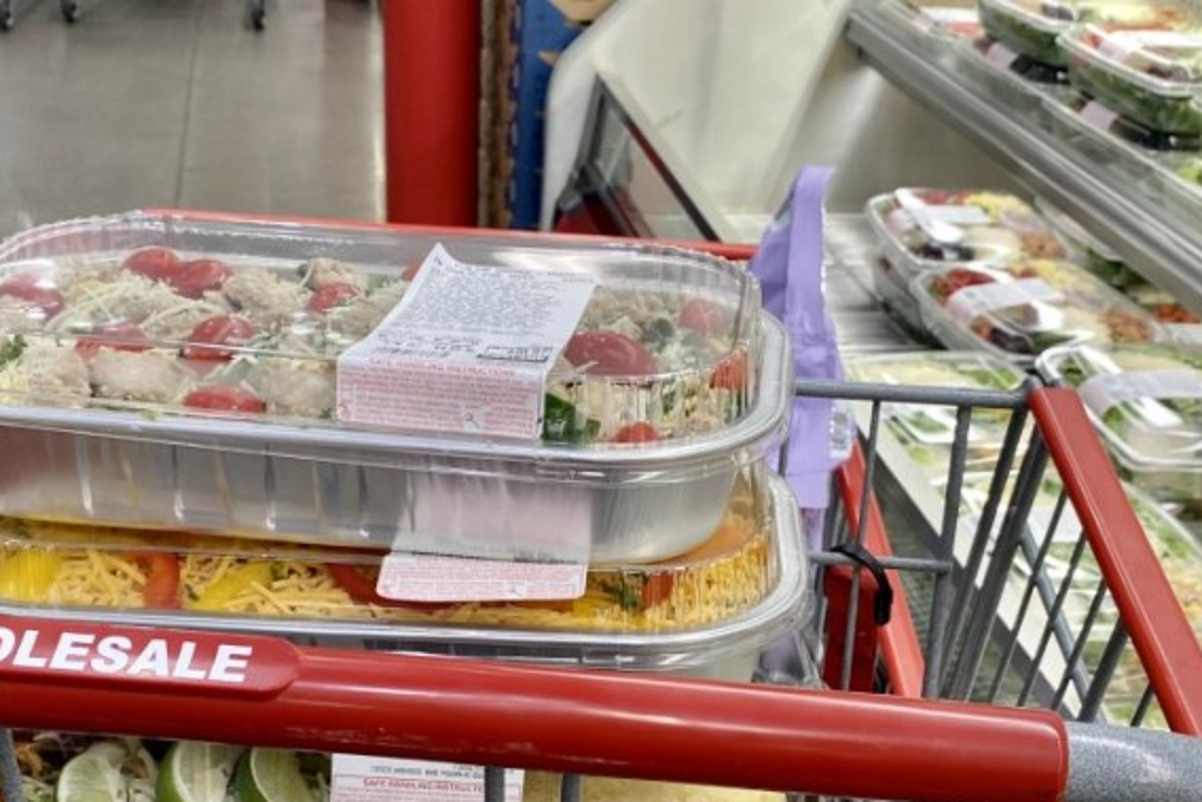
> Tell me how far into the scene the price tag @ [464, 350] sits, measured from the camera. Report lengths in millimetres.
569 millimetres
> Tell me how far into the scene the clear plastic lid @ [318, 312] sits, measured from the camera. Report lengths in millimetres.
628 millimetres
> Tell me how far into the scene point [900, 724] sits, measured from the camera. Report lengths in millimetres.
408 millimetres
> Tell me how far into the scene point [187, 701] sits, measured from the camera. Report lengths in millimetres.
419 millimetres
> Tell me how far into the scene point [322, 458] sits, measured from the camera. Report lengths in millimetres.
557 millimetres
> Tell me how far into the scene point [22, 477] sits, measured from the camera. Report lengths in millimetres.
578 millimetres
